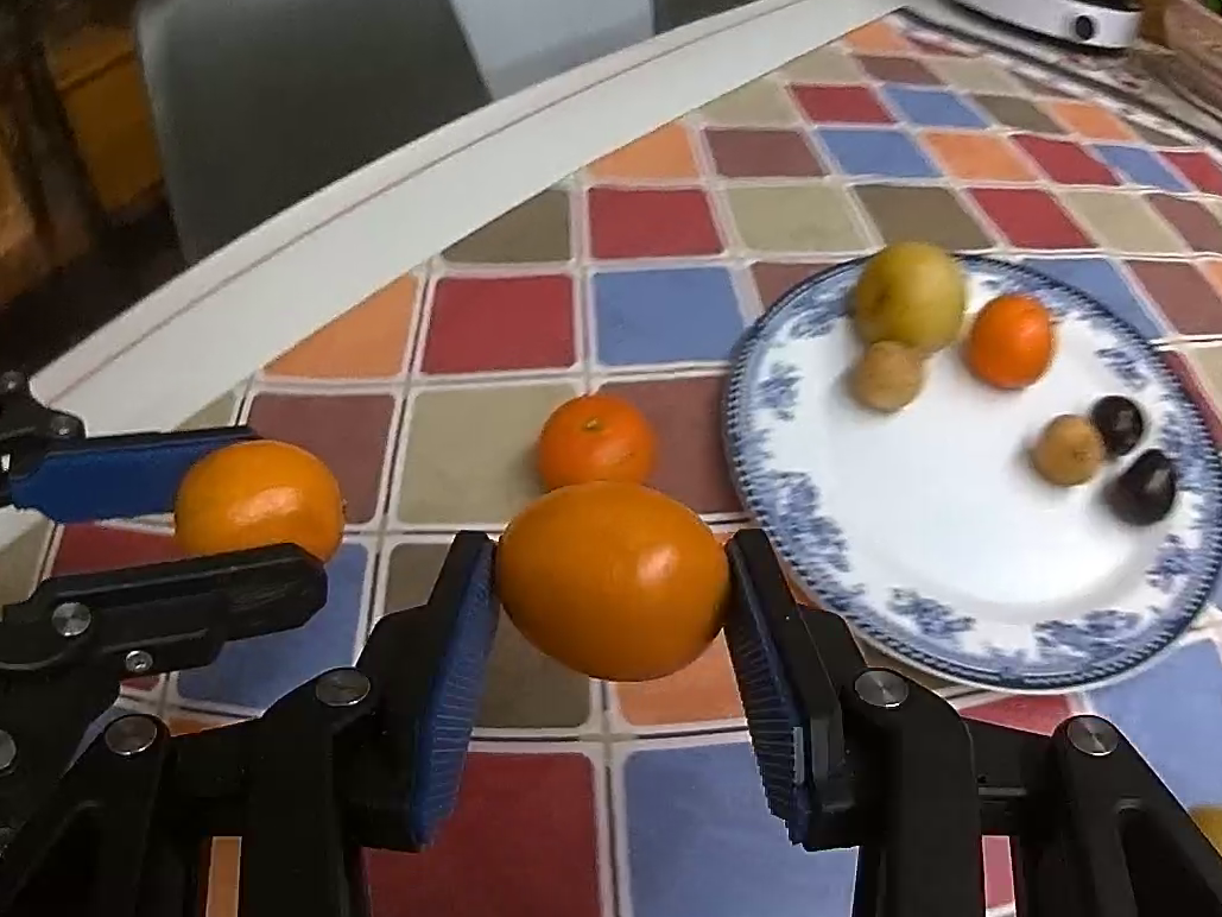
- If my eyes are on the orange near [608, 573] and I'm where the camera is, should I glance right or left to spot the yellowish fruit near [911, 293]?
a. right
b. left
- a. right
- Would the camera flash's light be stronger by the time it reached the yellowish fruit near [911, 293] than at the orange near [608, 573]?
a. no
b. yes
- a. no
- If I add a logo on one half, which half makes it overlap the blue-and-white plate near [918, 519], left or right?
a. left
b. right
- b. right
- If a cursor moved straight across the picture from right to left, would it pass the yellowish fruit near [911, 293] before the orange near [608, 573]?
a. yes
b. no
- a. yes
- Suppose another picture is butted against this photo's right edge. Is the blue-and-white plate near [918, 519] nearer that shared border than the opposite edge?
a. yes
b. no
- a. yes
